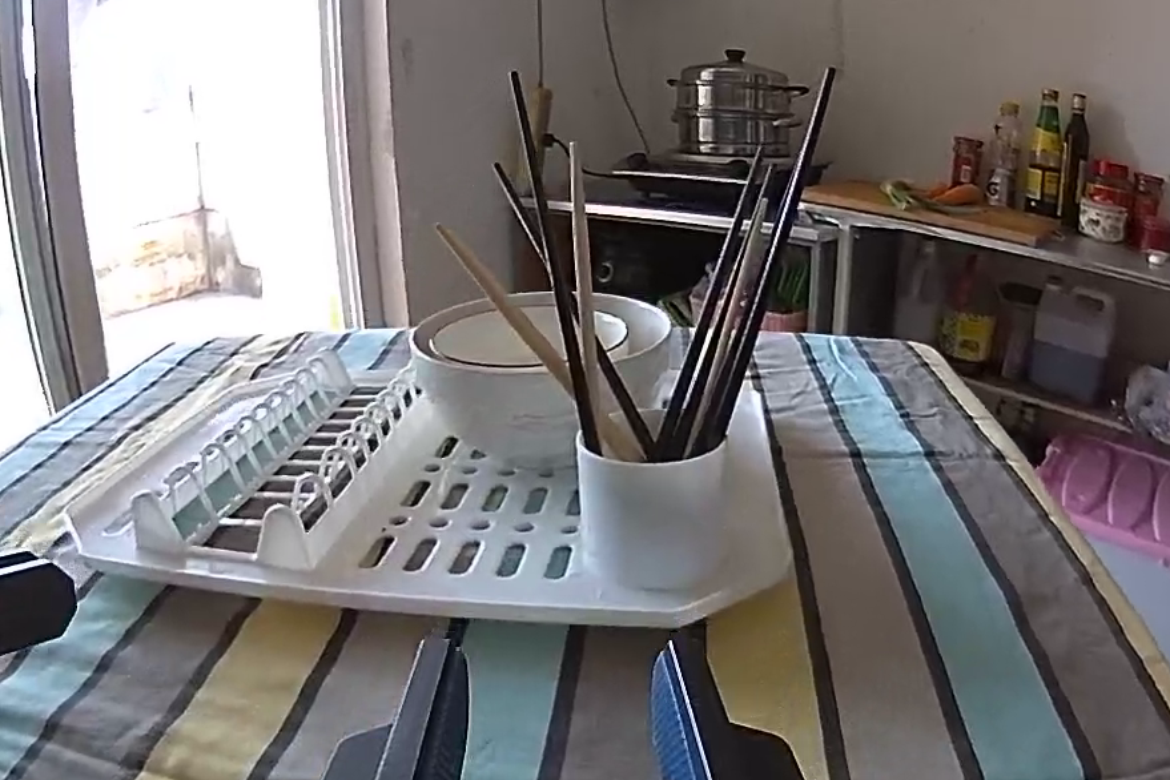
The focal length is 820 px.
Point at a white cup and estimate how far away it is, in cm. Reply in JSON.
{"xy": [651, 519], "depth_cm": 34.8}
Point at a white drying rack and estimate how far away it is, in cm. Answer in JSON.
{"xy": [422, 531], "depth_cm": 42.4}
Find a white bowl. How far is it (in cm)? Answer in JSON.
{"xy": [503, 405], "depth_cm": 43.6}
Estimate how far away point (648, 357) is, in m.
0.452
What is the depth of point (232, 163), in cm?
260.6
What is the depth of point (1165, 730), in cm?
25.8
